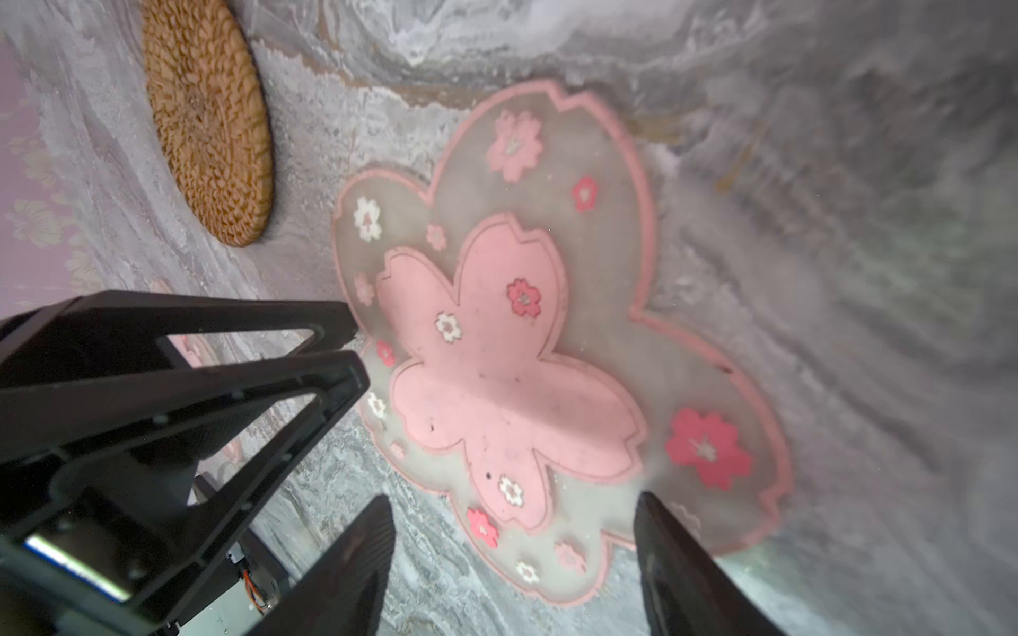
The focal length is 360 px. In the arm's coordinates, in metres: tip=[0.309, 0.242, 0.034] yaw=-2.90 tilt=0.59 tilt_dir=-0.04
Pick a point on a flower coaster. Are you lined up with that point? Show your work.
Flower coaster: pixel (546, 403)
Where the gripper would land: (547, 460)
Error right in the picture ≈ -0.001 m
Error up in the picture ≈ 0.019 m
Picture right, in the arm's axes = (cos(yaw), sin(yaw)) = (cos(-2.90), sin(-2.90)) = (-0.971, -0.239)
Picture up, in the arm's axes = (-sin(yaw), cos(yaw)) = (0.239, -0.971)
Move = error right * picture right + error up * picture up = -0.001 * (-0.971, -0.239) + 0.019 * (0.239, -0.971) = (0.006, -0.018) m
New position = tip + move = (0.309, 0.242) + (0.006, -0.018) = (0.315, 0.224) m
Distance to move = sqrt(0.006^2 + (-0.018)^2) = 0.019 m
Lined up (within 0.02 m)? 0.019 < 0.02, so yes
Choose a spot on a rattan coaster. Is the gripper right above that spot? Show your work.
Rattan coaster: pixel (207, 102)
Where the gripper would land: (547, 460)
Error right in the picture ≈ -0.169 m
Error up in the picture ≈ 0.110 m
Picture right, in the arm's axes = (cos(yaw), sin(yaw)) = (cos(-2.90), sin(-2.90)) = (-0.971, -0.239)
Picture up, in the arm's axes = (-sin(yaw), cos(yaw)) = (0.239, -0.971)
Move = error right * picture right + error up * picture up = -0.169 * (-0.971, -0.239) + 0.110 * (0.239, -0.971) = (0.190, -0.066) m
New position = tip + move = (0.309, 0.242) + (0.190, -0.066) = (0.499, 0.176) m
Distance to move = sqrt(0.190^2 + (-0.066)^2) = 0.201 m
Lined up (within 0.02 m)? 0.201 >= 0.02, so no
